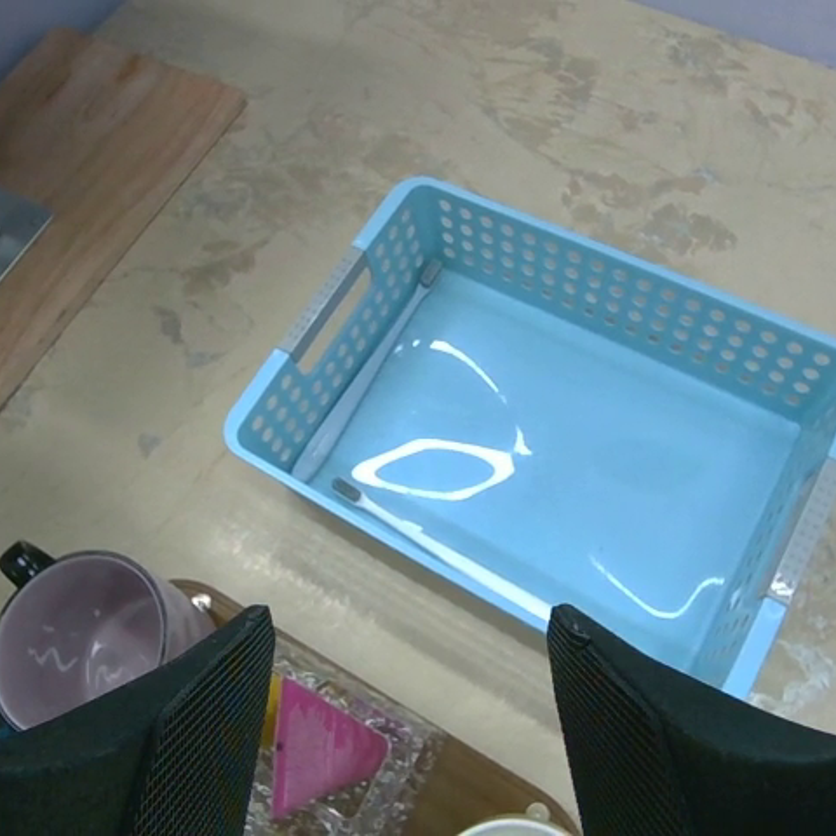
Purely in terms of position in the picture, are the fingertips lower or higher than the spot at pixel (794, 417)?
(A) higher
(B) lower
B
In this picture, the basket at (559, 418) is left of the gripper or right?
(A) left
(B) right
B
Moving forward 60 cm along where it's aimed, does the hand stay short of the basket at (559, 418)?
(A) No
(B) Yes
A
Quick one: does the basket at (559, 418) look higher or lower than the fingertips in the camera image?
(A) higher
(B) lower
A
